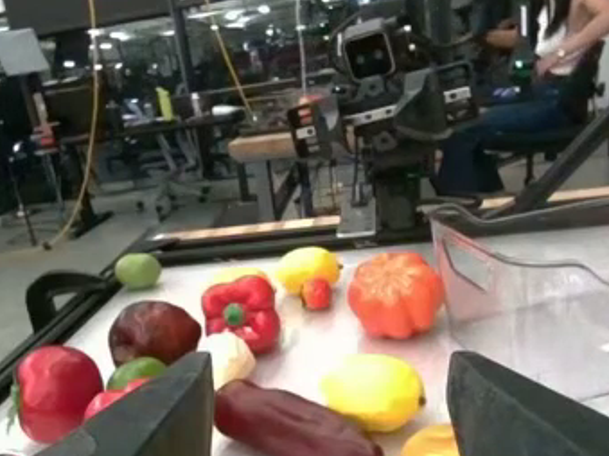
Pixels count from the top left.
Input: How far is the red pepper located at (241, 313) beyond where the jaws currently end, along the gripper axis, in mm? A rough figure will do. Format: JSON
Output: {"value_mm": 357}
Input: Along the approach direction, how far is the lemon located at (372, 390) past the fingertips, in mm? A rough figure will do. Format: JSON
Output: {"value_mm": 240}
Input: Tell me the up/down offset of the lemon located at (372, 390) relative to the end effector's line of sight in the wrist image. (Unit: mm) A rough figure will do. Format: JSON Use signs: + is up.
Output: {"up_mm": -144}
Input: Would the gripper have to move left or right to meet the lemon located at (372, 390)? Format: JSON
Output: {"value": "right"}
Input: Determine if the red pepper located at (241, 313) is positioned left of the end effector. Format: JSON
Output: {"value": true}
